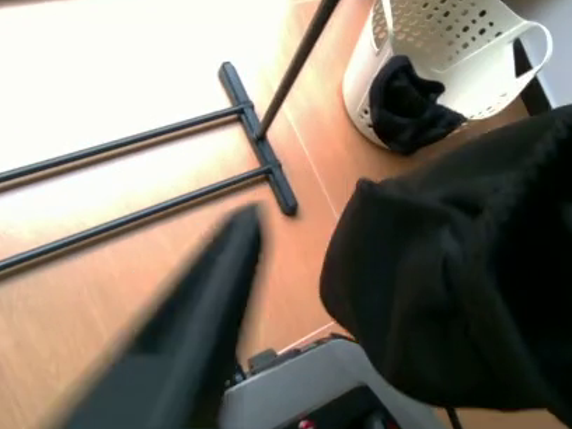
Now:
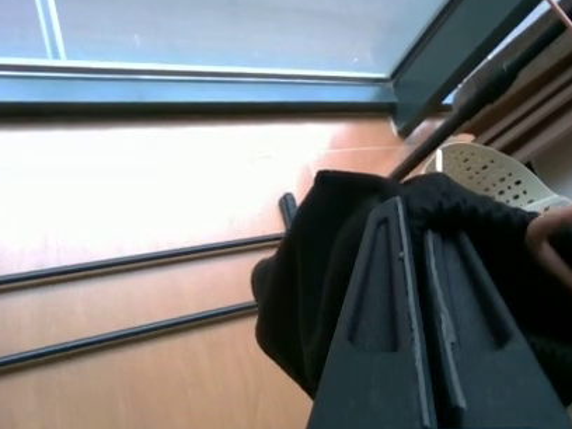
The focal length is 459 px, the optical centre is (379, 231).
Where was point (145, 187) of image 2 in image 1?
[57, 75]
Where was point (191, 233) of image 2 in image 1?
[125, 122]
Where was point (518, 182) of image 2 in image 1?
[482, 13]
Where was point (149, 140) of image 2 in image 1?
[47, 18]
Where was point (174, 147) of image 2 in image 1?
[80, 23]
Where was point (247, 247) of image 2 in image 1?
[192, 129]
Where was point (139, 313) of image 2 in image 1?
[88, 215]
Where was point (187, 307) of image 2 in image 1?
[139, 202]
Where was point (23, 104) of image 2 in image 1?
out of view
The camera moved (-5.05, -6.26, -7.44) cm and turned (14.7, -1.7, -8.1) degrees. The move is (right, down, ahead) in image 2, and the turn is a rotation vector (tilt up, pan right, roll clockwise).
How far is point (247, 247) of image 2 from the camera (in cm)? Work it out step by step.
Match in image 1: (192, 129)
Lens distortion: small
Corrected for the turn = (192, 129) rotated by (-14.7, 1.7, 8.1) degrees = (220, 225)
Shift in x = 220 - 247 = -27 px
Pixels from centre = 220 - 379 = -159 px
Depth = (focal length * move right - pixels from centre * move ahead) / shift = (459 * (-5.05) - (-159) * (-7.44)) / (-27) = (-2317.95 - 1182.96) / (-27) = -3500.91 / (-27) = 129.7 cm
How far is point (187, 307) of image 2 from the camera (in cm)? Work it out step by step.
Match in image 1: (139, 202)
Lens distortion: small
Corrected for the turn = (139, 202) rotated by (-14.7, 1.7, 8.1) degrees = (152, 287)
Shift in x = 152 - 187 = -35 px
Pixels from centre = 152 - 379 = -227 px
Depth = (focal length * move right - pixels from centre * move ahead) / shift = (459 * (-5.05) - (-227) * (-7.44)) / (-35) = (-2317.95 - 1688.88) / (-35) = -4006.83 / (-35) = 114.5 cm
